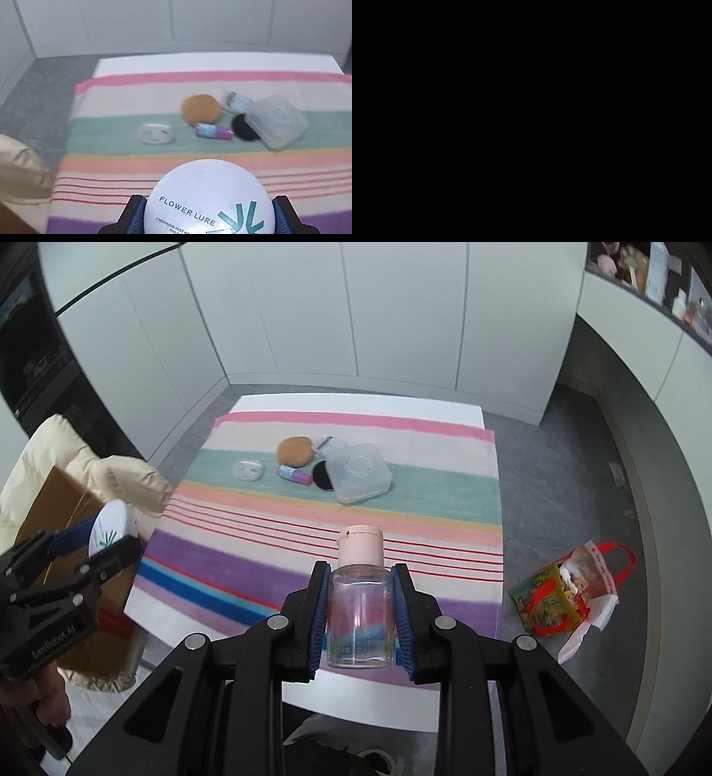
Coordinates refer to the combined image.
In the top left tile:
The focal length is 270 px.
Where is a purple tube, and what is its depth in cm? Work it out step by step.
Location: (213, 131)
Edge pixels: (194, 129), (234, 134)
Apparent span = sqrt((234 - 194)^2 + (134 - 129)^2) = 40 px
Physical span: about 6.1 cm
Distance from the camera = focal length * physical span / apparent span = 270 * 6.1 / 40 = 41.2 cm
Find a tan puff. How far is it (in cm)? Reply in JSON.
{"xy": [201, 108], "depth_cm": 43.8}
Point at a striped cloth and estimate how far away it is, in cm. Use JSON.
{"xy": [331, 183], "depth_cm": 35.5}
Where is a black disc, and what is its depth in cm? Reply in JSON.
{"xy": [242, 126], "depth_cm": 41.9}
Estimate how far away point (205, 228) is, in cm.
9.6
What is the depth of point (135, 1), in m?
1.126
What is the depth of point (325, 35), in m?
1.155
